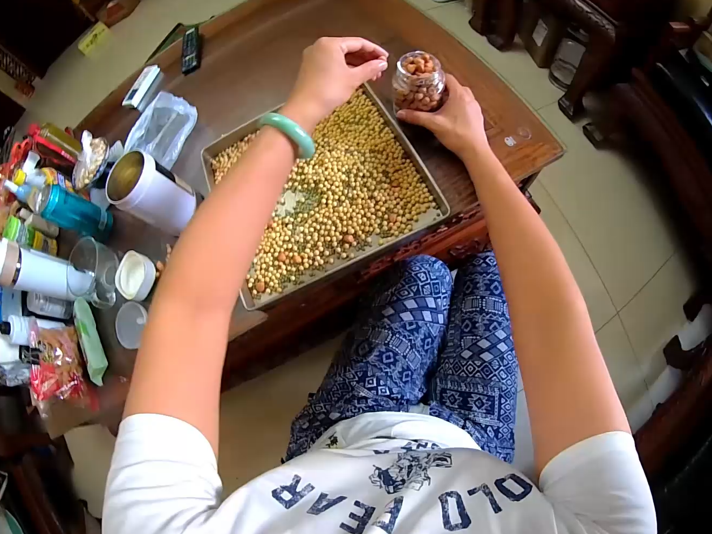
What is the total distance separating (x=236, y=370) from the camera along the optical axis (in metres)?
0.641

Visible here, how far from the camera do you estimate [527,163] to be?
429 mm

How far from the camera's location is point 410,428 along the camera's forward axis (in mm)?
410

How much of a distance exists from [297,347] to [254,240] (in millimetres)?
391

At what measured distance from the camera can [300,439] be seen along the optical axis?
0.505 m

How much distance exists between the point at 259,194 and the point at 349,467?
27.6 cm

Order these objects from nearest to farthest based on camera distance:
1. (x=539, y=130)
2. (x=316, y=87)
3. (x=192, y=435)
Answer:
(x=192, y=435) → (x=316, y=87) → (x=539, y=130)

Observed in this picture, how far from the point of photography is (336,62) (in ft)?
0.980

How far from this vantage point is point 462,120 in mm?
389

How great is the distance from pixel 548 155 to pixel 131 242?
0.875m

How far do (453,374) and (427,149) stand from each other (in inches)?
14.03

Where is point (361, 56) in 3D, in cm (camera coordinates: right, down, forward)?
(0.8, -24.8, 33.3)

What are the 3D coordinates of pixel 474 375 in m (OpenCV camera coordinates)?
(0.188, 0.171, 0.479)

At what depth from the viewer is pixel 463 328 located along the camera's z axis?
502 mm

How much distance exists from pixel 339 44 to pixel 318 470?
16.69 inches

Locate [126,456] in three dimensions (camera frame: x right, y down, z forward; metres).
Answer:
(-0.157, 0.129, 0.158)

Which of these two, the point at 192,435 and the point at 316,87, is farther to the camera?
the point at 316,87

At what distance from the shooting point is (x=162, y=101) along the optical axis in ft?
1.529

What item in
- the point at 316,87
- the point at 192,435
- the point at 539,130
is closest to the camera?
the point at 192,435

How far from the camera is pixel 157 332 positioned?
233 millimetres

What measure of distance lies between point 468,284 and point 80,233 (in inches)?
27.74
